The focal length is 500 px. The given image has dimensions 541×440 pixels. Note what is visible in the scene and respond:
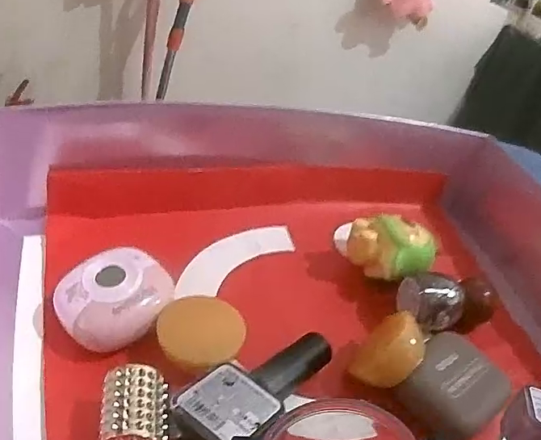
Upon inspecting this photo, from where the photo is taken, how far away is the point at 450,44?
1.453m

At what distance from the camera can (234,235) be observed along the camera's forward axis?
0.278 metres

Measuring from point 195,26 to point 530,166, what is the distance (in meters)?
0.984

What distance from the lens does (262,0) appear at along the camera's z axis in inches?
48.68

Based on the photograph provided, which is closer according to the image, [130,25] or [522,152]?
[522,152]

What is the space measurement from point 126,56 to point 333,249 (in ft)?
3.772

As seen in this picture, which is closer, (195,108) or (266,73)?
(195,108)

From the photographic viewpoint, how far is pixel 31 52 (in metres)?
1.155

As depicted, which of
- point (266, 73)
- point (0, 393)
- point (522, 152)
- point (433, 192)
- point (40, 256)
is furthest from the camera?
point (266, 73)

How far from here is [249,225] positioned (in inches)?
11.26

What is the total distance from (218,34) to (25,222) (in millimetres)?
1122

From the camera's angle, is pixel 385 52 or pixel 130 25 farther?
pixel 385 52

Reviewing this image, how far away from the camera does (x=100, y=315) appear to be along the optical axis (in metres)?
0.191

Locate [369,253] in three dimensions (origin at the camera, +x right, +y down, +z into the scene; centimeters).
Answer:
(5.1, 1.7, 25.5)

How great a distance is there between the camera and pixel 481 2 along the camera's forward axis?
1.377 metres

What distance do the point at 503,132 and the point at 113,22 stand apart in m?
1.177

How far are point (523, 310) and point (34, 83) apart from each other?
130.3 cm

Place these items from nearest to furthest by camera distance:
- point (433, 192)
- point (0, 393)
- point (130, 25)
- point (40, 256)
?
point (0, 393) → point (40, 256) → point (433, 192) → point (130, 25)

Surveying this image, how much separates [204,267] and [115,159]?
0.077m

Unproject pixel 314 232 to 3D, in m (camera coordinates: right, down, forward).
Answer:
(0.026, 0.007, 0.295)

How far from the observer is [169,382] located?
0.194 metres

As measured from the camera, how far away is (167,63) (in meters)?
1.103

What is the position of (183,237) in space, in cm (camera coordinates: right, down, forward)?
(-4.7, 0.9, 26.8)
